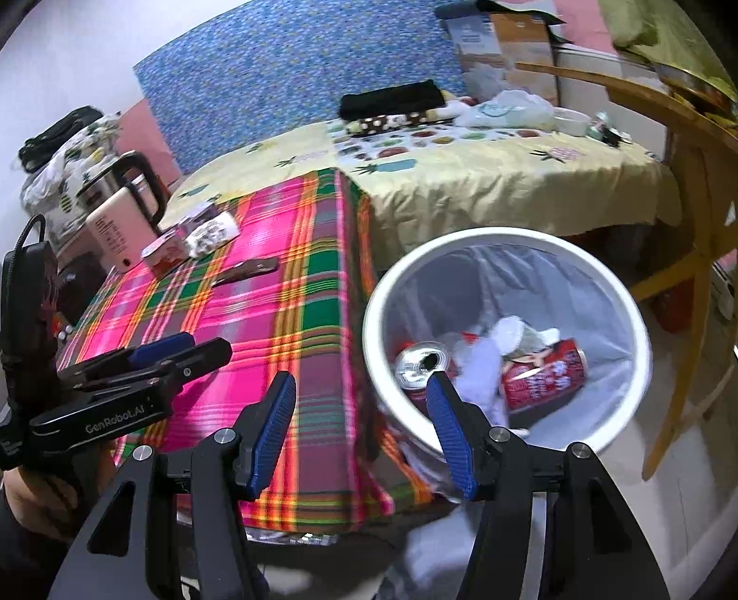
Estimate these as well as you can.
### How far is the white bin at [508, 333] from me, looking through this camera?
Looks like 27.3 centimeters.

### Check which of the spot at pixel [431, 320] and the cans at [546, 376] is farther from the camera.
The spot at pixel [431, 320], I'd say.

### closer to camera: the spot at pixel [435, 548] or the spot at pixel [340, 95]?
The spot at pixel [435, 548], it seems.

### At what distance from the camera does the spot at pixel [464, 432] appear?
7.9 centimeters or so.

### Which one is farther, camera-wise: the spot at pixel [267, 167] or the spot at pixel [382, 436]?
The spot at pixel [267, 167] is further.

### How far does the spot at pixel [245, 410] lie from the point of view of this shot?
That's 8.8 centimeters.

